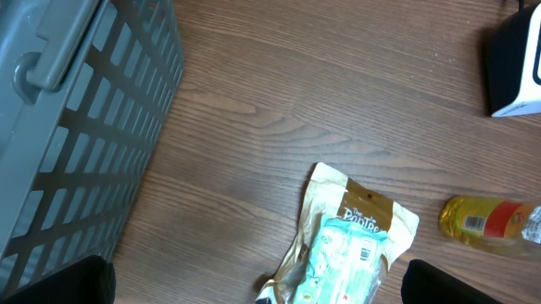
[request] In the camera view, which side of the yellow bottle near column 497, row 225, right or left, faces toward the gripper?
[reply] Left.
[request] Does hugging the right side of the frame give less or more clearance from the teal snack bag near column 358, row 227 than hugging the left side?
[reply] Less.
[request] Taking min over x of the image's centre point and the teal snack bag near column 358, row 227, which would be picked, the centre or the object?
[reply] The centre.
